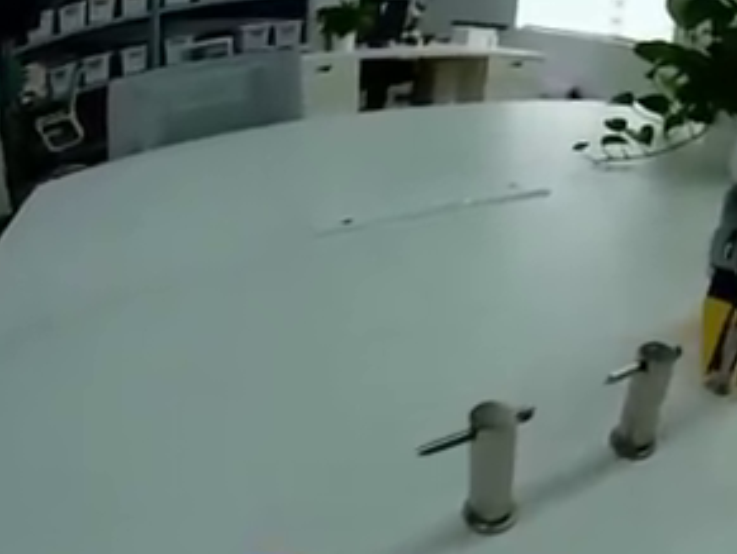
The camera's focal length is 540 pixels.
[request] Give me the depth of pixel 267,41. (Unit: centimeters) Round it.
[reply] 450 cm.
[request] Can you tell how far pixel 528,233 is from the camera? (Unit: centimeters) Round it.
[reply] 52 cm.
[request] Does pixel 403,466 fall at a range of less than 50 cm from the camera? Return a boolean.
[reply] True
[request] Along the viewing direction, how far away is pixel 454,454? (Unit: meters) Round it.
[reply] 0.27 m.
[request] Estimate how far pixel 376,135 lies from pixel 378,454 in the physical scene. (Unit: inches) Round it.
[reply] 29 in.
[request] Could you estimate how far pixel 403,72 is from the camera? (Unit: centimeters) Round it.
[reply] 374 cm.
